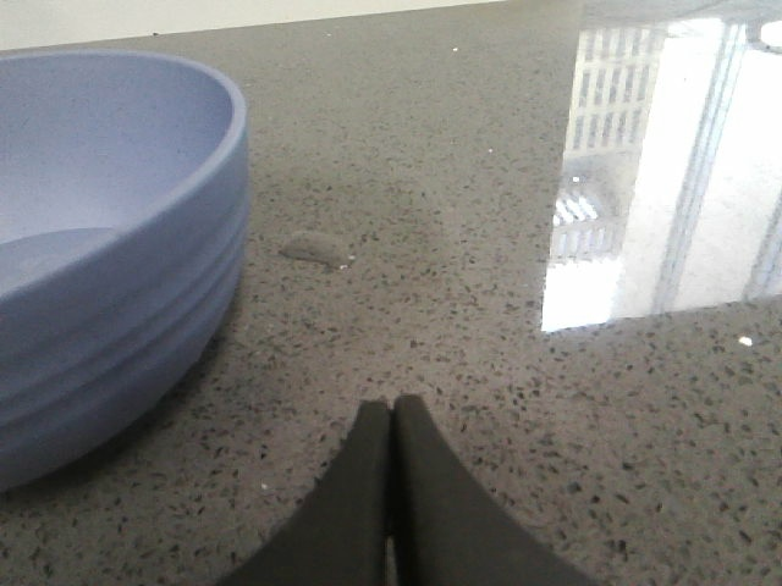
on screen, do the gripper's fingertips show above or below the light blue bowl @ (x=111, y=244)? Below.
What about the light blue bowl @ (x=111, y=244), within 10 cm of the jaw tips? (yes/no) Yes.
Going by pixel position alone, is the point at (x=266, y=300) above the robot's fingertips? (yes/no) Yes.
